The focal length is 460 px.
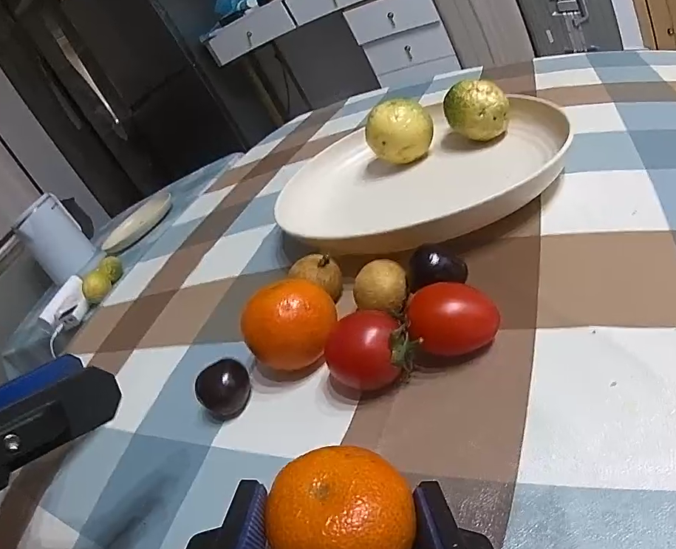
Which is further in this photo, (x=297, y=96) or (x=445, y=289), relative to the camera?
(x=297, y=96)

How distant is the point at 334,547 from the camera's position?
0.095 meters

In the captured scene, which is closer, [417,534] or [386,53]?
[417,534]

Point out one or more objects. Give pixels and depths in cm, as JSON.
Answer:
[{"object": "small orange", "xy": [341, 520], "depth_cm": 9.8}, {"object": "white jug", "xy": [54, 236], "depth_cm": 105.0}]

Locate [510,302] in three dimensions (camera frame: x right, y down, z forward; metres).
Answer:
(0.073, 0.010, 0.184)

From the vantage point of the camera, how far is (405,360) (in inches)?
6.55

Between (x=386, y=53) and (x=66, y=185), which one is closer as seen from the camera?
(x=386, y=53)

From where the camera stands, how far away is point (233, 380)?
19.8cm

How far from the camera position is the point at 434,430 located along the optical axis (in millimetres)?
150

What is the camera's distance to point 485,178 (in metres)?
0.276

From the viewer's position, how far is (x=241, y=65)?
2.426 meters

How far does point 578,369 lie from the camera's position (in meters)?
0.142

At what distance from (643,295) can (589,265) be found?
3.1cm

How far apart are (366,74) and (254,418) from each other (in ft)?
8.742

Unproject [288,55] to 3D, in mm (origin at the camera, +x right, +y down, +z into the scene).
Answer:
(-298, -1398, 2607)

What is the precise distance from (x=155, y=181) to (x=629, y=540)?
321.3 centimetres

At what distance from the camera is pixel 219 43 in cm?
209.6

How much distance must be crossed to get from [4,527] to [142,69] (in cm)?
268.5
